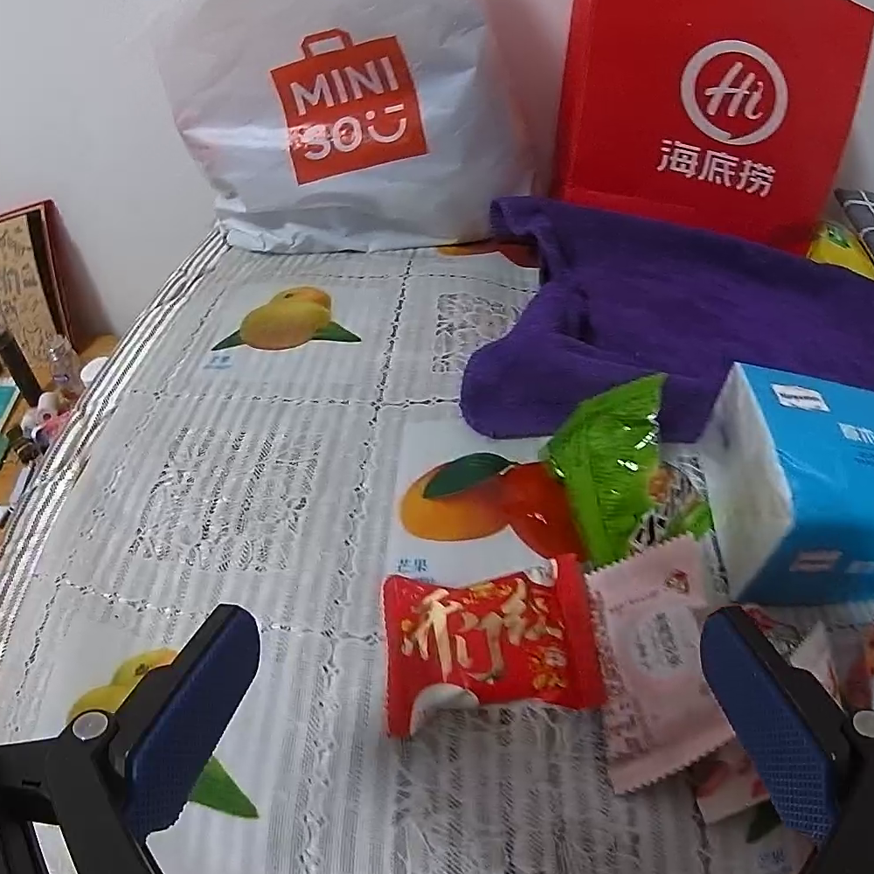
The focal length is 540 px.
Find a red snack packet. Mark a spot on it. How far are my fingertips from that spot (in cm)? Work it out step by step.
Where the fingertips would meet: at (479, 598), depth ≈ 13.1 cm
Red snack packet: at (512, 637), depth ≈ 16.2 cm
Ahead = object depth − fingertip depth = 16.2 − 13.1 = 3.1 cm
Right of the fingertips ≈ 1.0 cm
Down from the fingertips ≈ 2.2 cm
Total distance = √(ahead² + right² + down²) = √(3.1² + 1.0² + 2.2²) = 3.9 cm
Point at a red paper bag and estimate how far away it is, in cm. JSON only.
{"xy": [710, 69], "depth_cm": 27.9}
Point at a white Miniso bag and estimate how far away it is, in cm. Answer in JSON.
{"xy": [327, 61], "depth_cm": 25.7}
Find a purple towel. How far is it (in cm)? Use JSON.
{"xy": [633, 298], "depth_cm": 34.6}
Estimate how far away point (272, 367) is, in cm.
27.4
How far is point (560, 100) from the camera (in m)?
0.388
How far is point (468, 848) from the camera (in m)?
0.131
